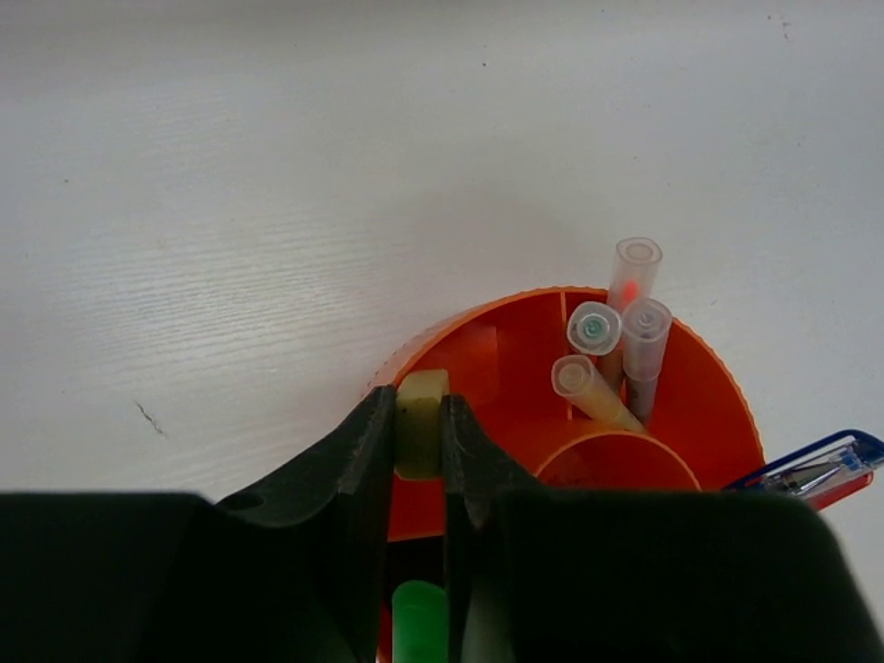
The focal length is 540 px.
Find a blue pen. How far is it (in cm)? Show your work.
Pixel: (846, 456)
Opposite edges: (797, 450), (822, 504)
Size in pixels = √((822 - 797)² + (504 - 450)²) = 60 px
True size ≈ 1.8 cm
Depth = focal length × true size / size in pixels = 540 × 1.8 / 60 = 16.2 cm
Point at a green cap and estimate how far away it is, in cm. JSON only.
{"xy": [419, 601], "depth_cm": 14.9}
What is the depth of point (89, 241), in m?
0.229
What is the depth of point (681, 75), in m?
0.293
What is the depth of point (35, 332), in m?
0.224
